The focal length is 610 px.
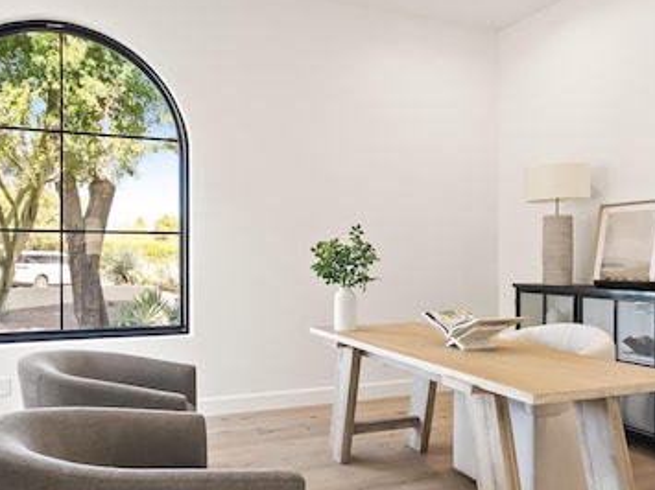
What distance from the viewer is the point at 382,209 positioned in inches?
185

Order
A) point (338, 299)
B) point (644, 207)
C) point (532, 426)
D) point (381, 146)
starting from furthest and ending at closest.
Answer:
point (381, 146), point (644, 207), point (338, 299), point (532, 426)

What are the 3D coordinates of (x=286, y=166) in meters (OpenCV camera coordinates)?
(-0.30, -0.56, 4.40)

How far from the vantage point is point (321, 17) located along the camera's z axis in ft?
14.9

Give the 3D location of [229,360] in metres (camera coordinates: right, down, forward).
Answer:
(-0.68, 0.79, 4.17)

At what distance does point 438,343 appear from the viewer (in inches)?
106

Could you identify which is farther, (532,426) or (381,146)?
(381,146)

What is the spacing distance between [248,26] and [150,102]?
34.3 inches

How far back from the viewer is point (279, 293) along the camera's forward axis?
433 centimetres

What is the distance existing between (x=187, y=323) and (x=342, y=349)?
1365mm

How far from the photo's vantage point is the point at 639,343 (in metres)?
3.51

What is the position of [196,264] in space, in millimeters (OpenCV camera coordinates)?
(-885, 133, 4094)

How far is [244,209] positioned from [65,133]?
4.08ft

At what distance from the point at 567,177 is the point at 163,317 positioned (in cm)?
284

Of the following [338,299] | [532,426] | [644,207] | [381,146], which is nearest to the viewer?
[532,426]

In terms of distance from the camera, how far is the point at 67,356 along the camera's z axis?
2514 mm

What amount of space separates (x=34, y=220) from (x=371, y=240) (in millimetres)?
2340

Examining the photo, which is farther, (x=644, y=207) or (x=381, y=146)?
(x=381, y=146)

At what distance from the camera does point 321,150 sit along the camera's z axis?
4.52 metres

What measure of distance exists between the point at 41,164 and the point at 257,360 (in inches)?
75.0

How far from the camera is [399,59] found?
15.8 feet

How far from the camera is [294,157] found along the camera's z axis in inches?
174
